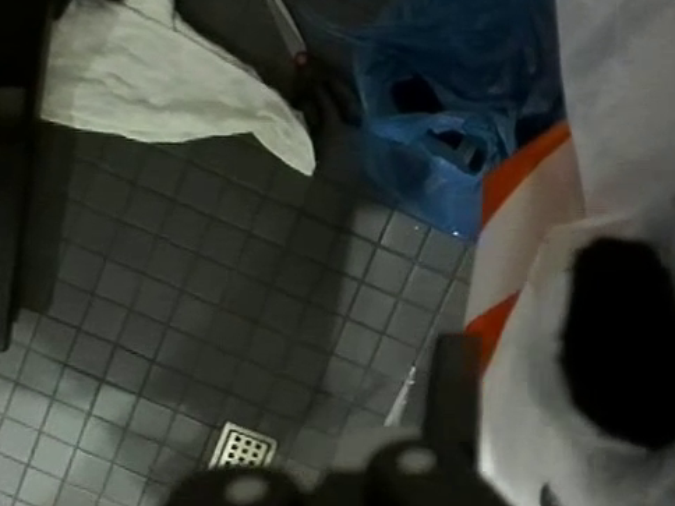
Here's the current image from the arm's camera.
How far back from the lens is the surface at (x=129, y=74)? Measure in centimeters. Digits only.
126
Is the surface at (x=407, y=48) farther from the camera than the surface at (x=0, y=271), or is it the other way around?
surface at (x=0, y=271)
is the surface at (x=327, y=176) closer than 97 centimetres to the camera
No
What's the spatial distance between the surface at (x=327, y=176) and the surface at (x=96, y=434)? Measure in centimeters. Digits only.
45
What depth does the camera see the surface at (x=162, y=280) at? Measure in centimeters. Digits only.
131
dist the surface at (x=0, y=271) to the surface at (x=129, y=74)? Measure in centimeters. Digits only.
28
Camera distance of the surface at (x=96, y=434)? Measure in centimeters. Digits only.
136
